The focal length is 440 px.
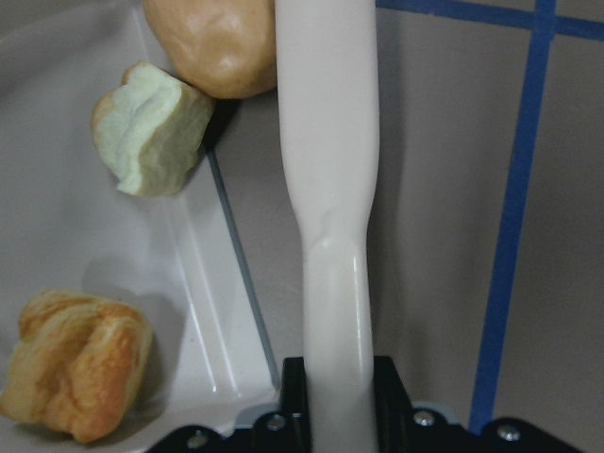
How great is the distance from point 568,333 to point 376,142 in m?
0.129

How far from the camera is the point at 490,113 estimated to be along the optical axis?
21.8 centimetres

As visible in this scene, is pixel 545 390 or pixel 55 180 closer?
pixel 545 390

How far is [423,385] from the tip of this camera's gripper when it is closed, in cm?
6.6

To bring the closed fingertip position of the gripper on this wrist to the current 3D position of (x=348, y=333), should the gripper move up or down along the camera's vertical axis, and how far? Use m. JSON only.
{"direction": "up", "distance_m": 0.020}

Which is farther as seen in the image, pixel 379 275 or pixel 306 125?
pixel 379 275

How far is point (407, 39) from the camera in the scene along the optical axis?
0.227m

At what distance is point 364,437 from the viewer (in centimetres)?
14.5

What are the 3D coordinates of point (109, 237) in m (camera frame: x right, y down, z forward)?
(-0.102, 0.006, 0.230)

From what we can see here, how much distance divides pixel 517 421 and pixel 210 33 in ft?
0.593

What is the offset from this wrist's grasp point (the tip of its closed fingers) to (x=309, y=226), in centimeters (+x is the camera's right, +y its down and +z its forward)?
(-1.0, -5.8, 0.6)

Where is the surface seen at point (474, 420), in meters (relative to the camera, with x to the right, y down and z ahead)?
(0.079, 0.090, 0.203)

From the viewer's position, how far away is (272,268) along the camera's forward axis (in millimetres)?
220

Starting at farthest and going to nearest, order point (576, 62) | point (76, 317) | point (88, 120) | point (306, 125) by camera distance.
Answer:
point (88, 120) > point (576, 62) > point (76, 317) > point (306, 125)

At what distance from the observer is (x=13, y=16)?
0.252 m

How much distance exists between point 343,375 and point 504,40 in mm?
185

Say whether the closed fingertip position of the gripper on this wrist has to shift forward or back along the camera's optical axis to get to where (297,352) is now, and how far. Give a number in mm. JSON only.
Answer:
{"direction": "forward", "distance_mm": 54}

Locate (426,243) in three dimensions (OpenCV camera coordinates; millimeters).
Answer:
(59, 8, 214)

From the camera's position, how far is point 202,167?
0.229 m

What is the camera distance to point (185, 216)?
0.745 feet

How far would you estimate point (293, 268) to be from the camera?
8.64 inches

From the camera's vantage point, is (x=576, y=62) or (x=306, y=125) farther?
(x=576, y=62)

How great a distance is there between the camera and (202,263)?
22.3cm

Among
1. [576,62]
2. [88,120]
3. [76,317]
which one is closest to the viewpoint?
[76,317]

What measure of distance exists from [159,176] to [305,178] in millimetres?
88

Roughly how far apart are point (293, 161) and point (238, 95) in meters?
0.056

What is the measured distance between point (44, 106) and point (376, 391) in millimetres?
229
